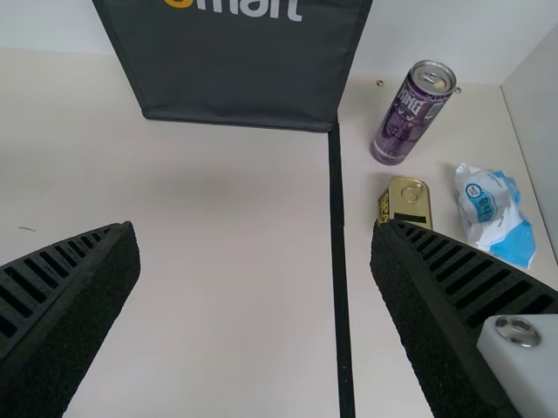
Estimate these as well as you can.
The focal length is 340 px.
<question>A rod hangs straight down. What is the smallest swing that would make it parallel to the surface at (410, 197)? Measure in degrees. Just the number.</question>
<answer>88</answer>
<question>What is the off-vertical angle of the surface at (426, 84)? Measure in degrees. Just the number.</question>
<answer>88</answer>
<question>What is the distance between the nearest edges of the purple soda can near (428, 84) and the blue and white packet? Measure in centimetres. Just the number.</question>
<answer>7</answer>
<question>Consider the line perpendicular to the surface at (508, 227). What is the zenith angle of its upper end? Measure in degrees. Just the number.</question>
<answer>50</answer>
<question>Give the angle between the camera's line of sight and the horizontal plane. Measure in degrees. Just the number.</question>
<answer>64</answer>
